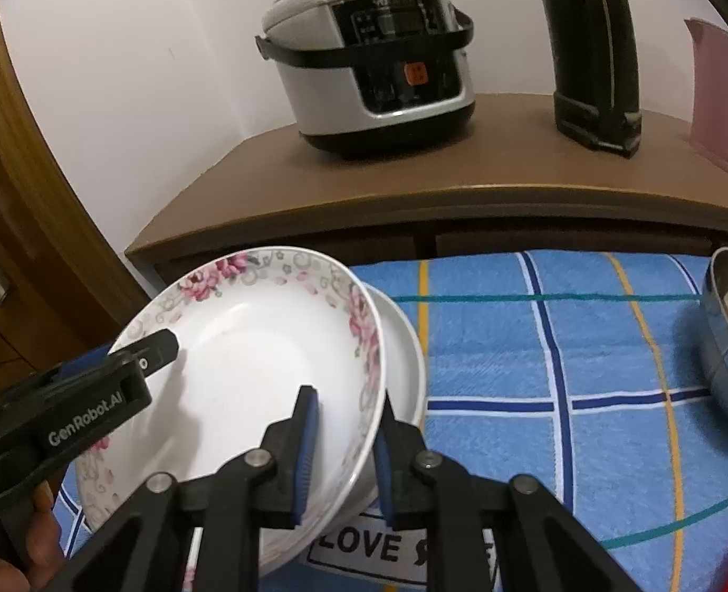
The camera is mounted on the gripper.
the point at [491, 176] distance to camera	24.2 cm
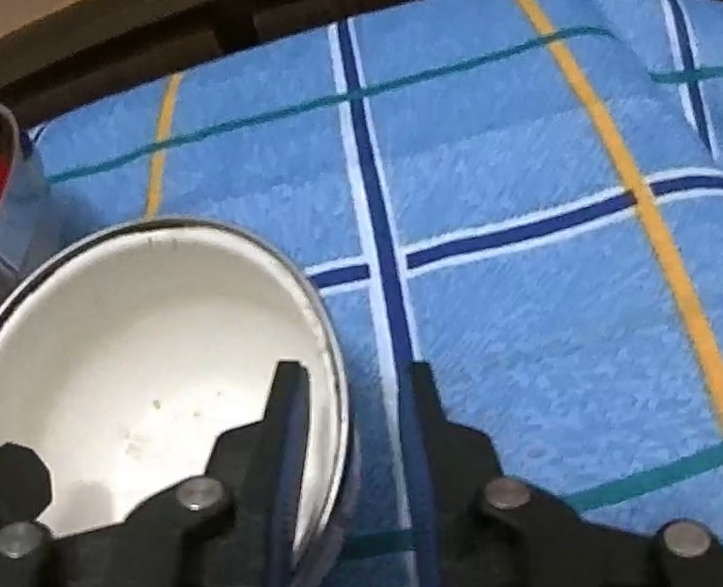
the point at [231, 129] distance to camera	22.3 cm
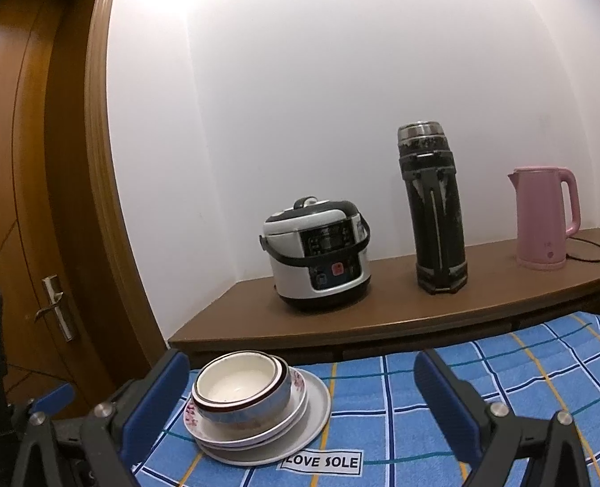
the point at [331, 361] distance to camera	46.3 cm
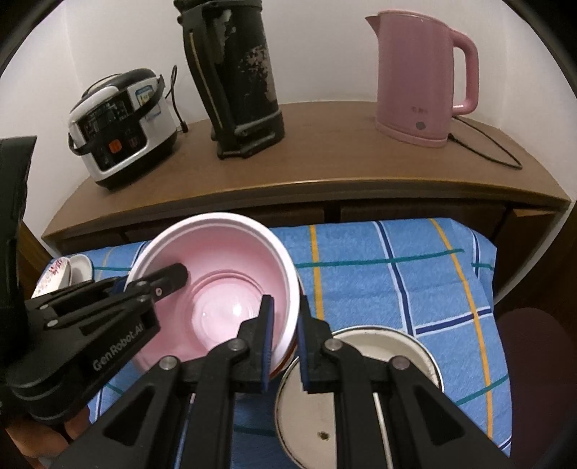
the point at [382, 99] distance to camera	28.4 cm
